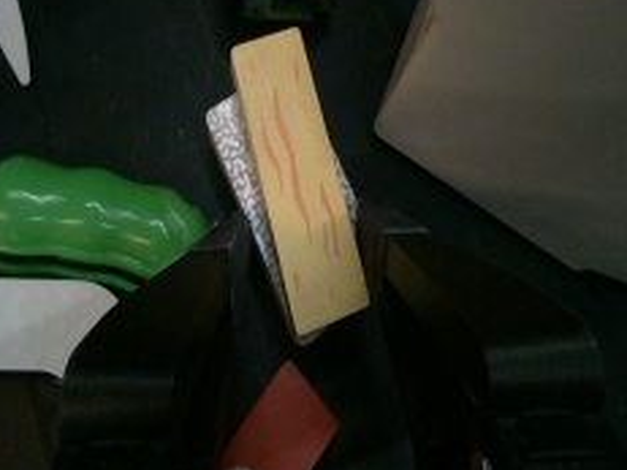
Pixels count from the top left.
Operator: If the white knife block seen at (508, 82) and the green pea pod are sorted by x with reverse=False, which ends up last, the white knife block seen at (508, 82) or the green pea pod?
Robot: the white knife block
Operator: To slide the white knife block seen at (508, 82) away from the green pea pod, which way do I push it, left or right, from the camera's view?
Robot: right
